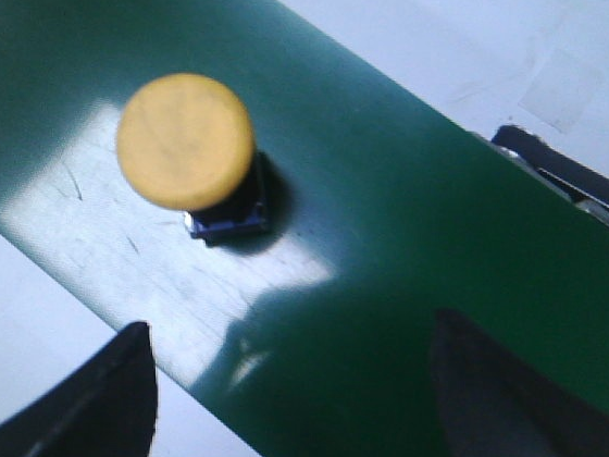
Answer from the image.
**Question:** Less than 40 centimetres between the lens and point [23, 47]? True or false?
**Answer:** true

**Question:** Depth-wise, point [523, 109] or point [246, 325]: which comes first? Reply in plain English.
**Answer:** Looking at point [523, 109] and point [246, 325], the camera sits closer to point [246, 325].

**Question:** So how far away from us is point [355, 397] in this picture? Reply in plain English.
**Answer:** Seen from the camera, point [355, 397] lies at a depth of 20.2 centimetres.

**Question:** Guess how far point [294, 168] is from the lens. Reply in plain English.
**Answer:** The range from the camera to point [294, 168] is 21.3 centimetres.

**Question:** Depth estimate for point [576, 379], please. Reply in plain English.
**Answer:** From the lens, point [576, 379] is about 20.3 centimetres away.

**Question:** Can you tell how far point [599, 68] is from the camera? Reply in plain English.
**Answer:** Along the camera's viewing axis, point [599, 68] is 29.1 centimetres out.

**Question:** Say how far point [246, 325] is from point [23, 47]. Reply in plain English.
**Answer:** Taking depth into account, point [246, 325] and point [23, 47] are 14.9 centimetres apart.

